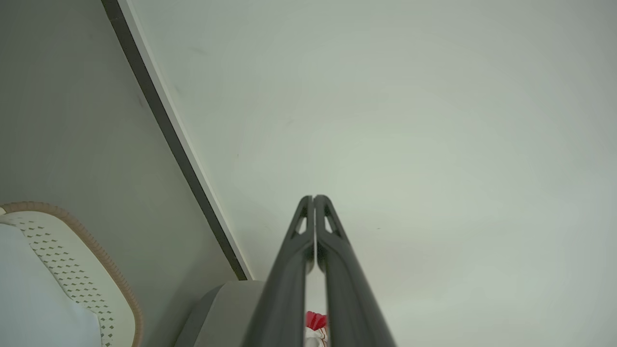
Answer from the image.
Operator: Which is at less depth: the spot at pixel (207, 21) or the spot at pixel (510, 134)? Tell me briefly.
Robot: It looks like the spot at pixel (207, 21) is nearer.
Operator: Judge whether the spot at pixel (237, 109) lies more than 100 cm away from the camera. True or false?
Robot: false
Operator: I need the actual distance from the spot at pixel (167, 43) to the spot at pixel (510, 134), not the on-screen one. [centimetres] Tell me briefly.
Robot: That's roughly 91.3 cm.
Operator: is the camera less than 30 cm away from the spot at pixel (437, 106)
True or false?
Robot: false
